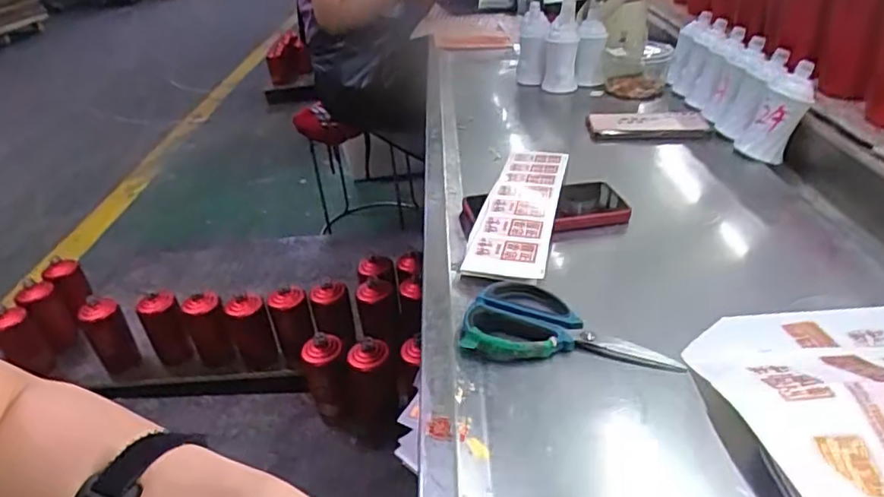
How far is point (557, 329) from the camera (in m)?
0.463
